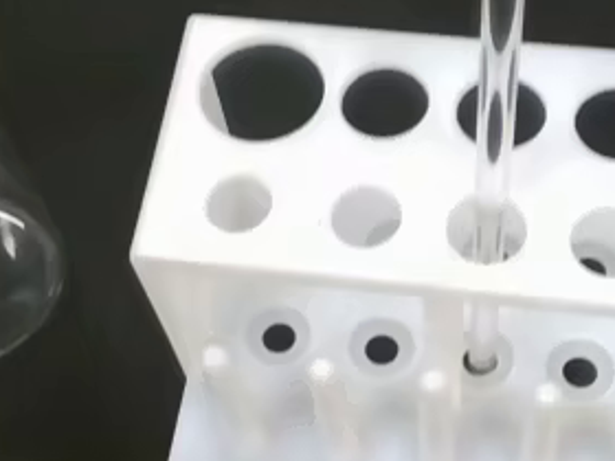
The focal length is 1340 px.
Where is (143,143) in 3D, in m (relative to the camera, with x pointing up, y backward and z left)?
(0.028, -0.429, 0.052)

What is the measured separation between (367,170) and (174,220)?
0.047 metres

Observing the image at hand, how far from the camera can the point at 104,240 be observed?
414 mm

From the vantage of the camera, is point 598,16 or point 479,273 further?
point 598,16

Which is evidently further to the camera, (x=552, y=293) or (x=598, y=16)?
(x=598, y=16)

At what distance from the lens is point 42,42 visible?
451 millimetres

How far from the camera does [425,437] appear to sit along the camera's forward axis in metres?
0.341

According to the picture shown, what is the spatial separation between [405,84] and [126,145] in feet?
0.406

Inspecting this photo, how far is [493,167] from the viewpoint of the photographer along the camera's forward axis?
0.949ft

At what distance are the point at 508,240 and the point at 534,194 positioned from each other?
1.2 centimetres

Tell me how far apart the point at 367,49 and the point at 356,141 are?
0.027m

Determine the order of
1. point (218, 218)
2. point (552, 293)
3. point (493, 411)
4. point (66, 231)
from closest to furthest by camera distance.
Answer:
point (552, 293) < point (218, 218) < point (493, 411) < point (66, 231)

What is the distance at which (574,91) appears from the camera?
321 millimetres

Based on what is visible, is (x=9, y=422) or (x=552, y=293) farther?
(x=9, y=422)

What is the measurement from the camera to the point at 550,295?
0.968 feet

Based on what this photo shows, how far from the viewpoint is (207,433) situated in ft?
1.234

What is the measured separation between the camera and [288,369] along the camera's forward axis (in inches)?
15.05

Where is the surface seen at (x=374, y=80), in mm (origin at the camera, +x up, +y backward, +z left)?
(38, -336, -17)

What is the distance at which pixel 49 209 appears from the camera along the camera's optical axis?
419 millimetres

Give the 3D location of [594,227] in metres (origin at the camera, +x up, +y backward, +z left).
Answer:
(0.001, -0.313, -0.067)

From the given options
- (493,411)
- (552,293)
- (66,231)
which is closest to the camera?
(552,293)

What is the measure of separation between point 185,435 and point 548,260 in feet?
0.420

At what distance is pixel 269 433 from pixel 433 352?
64 millimetres
